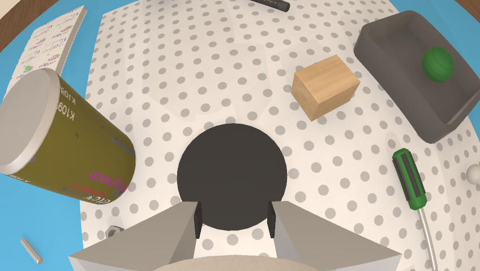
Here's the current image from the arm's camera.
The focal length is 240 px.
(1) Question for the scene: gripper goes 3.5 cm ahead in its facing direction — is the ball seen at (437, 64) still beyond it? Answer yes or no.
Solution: yes
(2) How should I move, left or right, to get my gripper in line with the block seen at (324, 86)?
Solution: Should be right.
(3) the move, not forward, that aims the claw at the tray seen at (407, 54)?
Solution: Move 20.4 cm right and 11.4 cm up to align with the tray seen at (407, 54).
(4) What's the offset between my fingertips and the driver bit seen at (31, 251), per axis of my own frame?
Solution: Move 21.9 cm left, 9.2 cm down and 3.5 cm forward.
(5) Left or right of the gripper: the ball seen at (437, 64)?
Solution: That's right.
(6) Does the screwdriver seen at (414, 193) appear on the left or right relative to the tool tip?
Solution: That's right.
